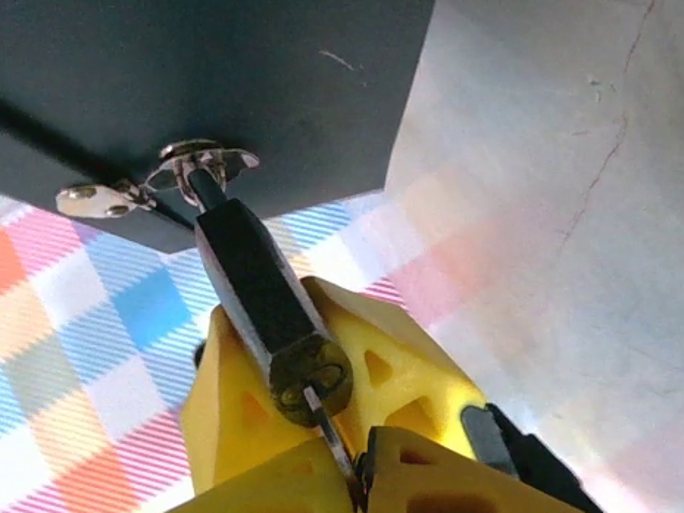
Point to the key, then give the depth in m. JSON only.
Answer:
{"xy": [328, 428], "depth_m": 0.087}

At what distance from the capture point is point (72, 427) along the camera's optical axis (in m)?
0.771

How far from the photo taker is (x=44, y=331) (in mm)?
798

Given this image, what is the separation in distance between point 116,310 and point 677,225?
2.564 ft

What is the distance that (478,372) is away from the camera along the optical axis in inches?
18.85

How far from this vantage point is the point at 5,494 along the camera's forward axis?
2.496 ft

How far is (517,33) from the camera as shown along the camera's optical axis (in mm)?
133

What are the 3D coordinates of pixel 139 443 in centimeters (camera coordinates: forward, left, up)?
(76.3, 26.6, -24.6)

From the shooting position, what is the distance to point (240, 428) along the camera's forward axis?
9.5 centimetres

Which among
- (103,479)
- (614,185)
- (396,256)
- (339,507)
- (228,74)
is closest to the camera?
(339,507)

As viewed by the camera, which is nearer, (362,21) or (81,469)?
(362,21)

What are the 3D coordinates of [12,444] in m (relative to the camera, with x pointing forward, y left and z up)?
(0.772, 0.439, -0.251)

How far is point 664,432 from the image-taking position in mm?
187

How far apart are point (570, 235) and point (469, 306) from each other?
193 mm

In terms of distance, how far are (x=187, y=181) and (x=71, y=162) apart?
20mm

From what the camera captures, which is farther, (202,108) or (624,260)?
(624,260)

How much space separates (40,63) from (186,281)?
75.1 centimetres

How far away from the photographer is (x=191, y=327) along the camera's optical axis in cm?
78.7

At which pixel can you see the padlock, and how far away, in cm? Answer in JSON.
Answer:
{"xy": [261, 282], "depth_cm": 8.1}
